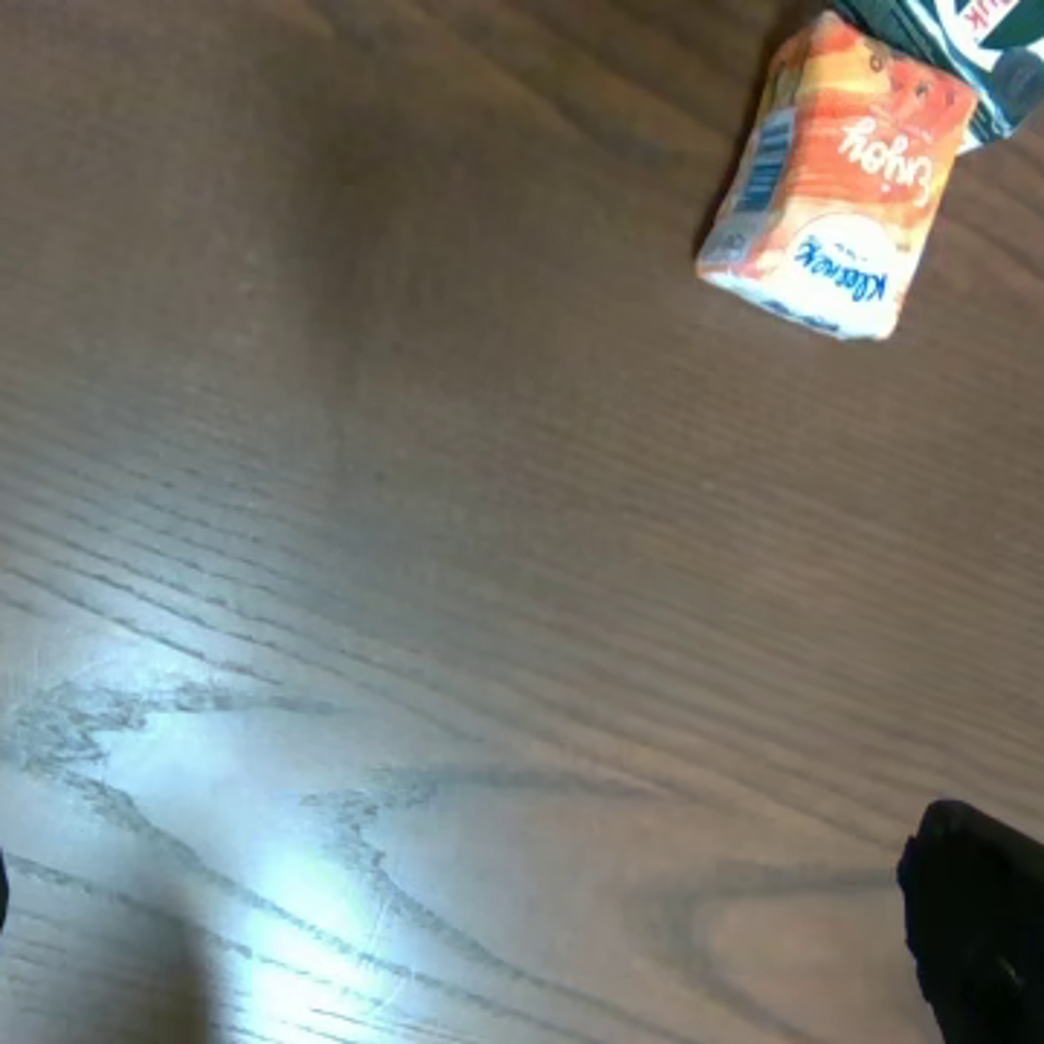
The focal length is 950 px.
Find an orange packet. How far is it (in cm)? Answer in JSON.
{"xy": [816, 245], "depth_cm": 25.1}
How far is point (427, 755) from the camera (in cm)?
28.9
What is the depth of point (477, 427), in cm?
27.8
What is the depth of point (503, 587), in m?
0.286
